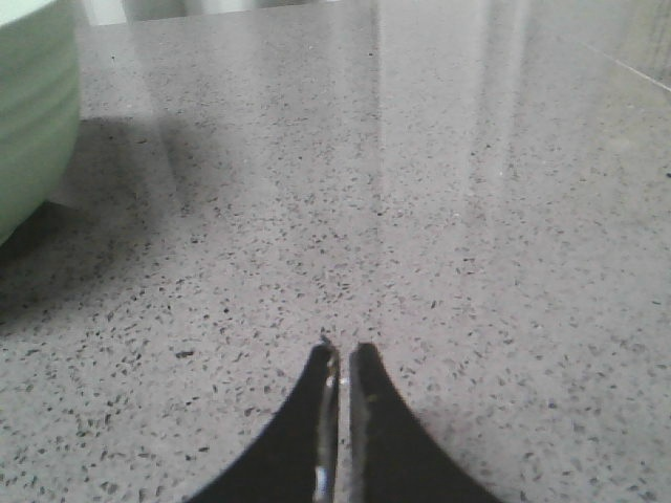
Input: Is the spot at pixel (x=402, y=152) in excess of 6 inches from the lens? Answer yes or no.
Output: Yes
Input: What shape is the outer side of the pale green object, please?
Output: Curved and rounded
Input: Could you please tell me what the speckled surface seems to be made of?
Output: It seems to be made of granite or a similar speckled stone.
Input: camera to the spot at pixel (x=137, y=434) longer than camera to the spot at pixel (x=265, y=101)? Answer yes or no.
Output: No
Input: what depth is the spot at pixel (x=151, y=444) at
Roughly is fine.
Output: Approximately 6 inches
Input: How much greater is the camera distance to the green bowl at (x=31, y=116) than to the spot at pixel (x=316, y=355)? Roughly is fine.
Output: Approximately 3 inches
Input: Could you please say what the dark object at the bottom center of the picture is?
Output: It is the gripper, with two dark fingers close together.
